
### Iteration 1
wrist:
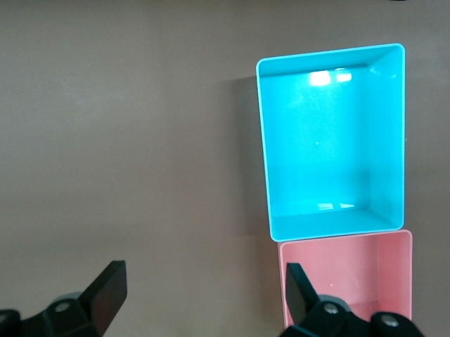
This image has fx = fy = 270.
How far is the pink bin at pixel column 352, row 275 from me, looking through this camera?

614 millimetres

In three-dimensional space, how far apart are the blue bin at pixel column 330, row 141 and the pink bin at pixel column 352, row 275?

312 millimetres

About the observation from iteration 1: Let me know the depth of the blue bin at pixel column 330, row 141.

564 millimetres

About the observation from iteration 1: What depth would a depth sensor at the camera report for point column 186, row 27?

531 millimetres


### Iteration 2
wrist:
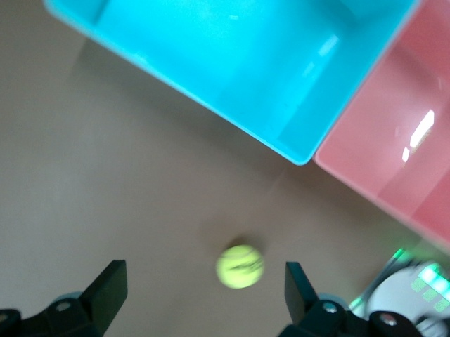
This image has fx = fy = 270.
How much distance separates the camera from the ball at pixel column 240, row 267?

443 millimetres

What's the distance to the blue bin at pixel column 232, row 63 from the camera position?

391 millimetres

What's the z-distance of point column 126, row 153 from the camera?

404 millimetres

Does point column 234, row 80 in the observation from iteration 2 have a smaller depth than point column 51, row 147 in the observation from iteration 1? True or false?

true


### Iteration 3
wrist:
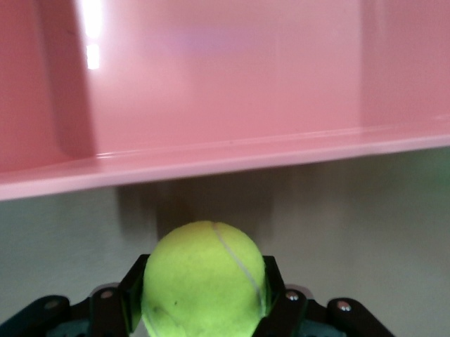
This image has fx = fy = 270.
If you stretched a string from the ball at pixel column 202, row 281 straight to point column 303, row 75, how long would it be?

147 millimetres

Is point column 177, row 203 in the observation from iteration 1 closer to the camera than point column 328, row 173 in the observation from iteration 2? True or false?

false


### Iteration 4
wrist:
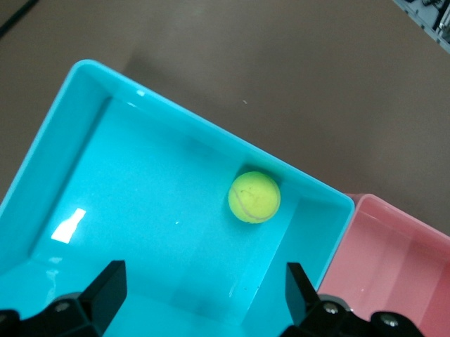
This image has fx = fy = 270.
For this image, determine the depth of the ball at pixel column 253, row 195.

324 millimetres

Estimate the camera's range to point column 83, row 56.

324 millimetres

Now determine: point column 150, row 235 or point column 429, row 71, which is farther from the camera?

point column 429, row 71

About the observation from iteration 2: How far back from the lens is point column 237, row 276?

443 millimetres

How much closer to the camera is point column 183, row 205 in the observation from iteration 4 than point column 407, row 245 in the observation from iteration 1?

141 millimetres

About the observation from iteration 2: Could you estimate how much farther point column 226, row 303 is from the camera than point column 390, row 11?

166 millimetres

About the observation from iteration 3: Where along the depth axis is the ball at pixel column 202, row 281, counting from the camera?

117 millimetres

